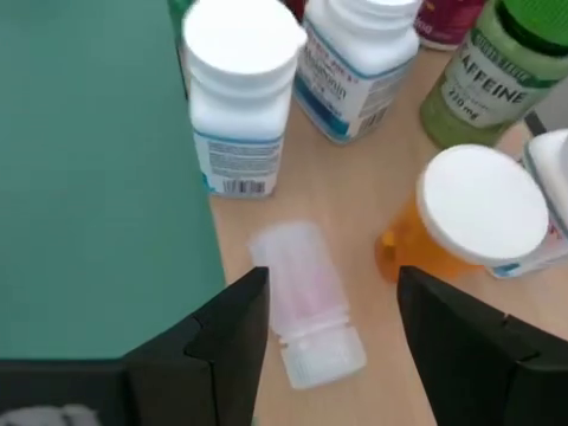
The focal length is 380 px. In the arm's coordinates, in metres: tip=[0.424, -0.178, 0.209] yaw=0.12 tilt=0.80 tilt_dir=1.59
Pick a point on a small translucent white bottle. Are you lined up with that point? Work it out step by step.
Small translucent white bottle: pixel (322, 353)
Spot straight below the gripper: (303, 319)
Offset right in the picture ≈ 0.008 m
Offset up in the picture ≈ -0.014 m
Picture right, in the arm's axes = (cos(yaw), sin(yaw)) = (cos(0.12), sin(0.12)) = (0.993, 0.120)
Picture up, in the arm's axes = (-sin(yaw), cos(yaw)) = (-0.120, 0.993)
Move = offset right × picture right + offset up × picture up = 0.008 × (0.993, 0.120) + (-0.014) × (-0.120, 0.993) = (0.010, -0.013) m
Target = tip + move = (0.424, -0.178) + (0.010, -0.013) = (0.434, -0.191) m
Length of the move = √(0.010² + (-0.013)²) = 0.016 m
Lined up (within 0.02 m)? 0.016 < 0.02, so yes
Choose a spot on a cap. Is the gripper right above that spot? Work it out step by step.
Cap: pixel (479, 199)
Spot straight below the gripper: (303, 319)
Offset right in the picture ≈ 0.053 m
Offset up in the picture ≈ 0.031 m
Picture right, in the arm's axes = (cos(yaw), sin(yaw)) = (cos(0.12), sin(0.12)) = (0.993, 0.120)
Picture up, in the arm's axes = (-sin(yaw), cos(yaw)) = (-0.120, 0.993)
Move = offset right × picture right + offset up × picture up = 0.053 × (0.993, 0.120) + 0.031 × (-0.120, 0.993) = (0.049, 0.037) m
Target = tip + move = (0.424, -0.178) + (0.049, 0.037) = (0.473, -0.141) m
Length of the move = √(0.049² + 0.037²) = 0.061 m
Lined up (within 0.02 m)? 0.061 ≥ 0.02, so no
